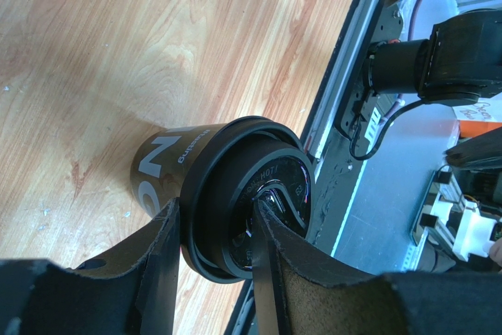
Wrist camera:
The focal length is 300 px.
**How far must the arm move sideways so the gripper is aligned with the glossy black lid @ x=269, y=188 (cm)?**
Lining my fingers up with the glossy black lid @ x=269, y=188 takes a sideways move of 2.5 cm right.

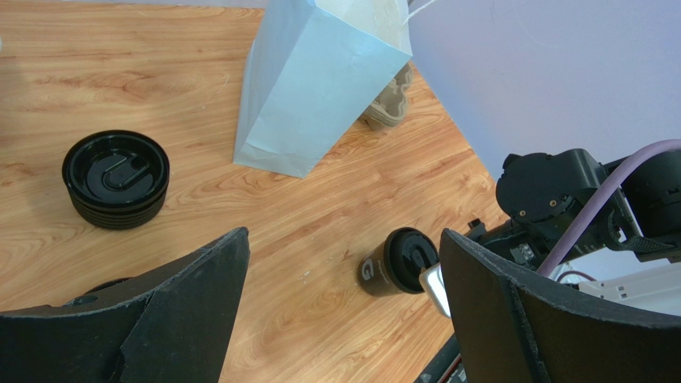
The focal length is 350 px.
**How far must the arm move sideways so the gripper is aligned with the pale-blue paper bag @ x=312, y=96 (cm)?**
Lining my fingers up with the pale-blue paper bag @ x=312, y=96 takes a sideways move of 3.9 cm left.

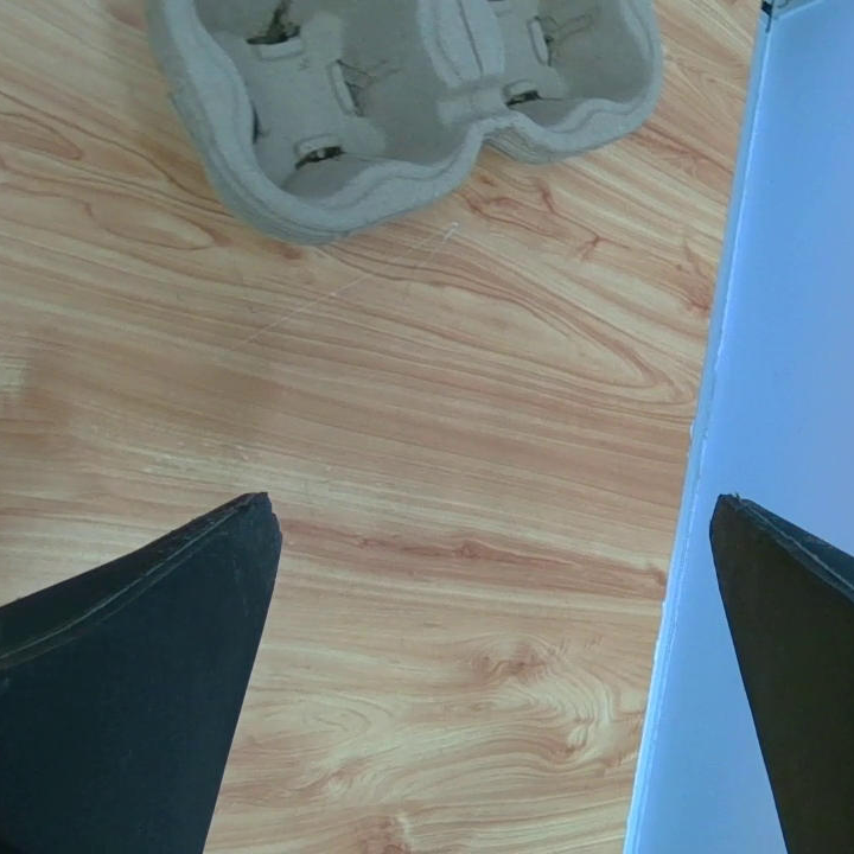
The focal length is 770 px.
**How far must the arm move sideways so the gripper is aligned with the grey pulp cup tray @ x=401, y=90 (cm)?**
Lining my fingers up with the grey pulp cup tray @ x=401, y=90 takes a sideways move of 3.7 cm left.

